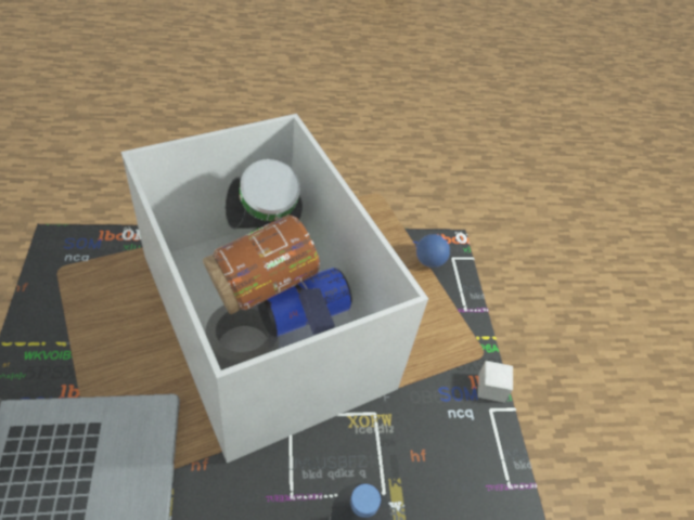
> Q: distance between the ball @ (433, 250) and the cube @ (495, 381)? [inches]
Best guess: 9.6in.
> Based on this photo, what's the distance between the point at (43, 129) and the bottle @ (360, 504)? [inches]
Close to 93.9in.
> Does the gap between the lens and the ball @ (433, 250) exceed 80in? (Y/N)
N
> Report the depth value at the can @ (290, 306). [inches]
The camera is 32.7in from the can @ (290, 306).
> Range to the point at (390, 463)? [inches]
Maybe 32.3in.
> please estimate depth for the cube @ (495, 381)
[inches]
Approximately 34.3in.
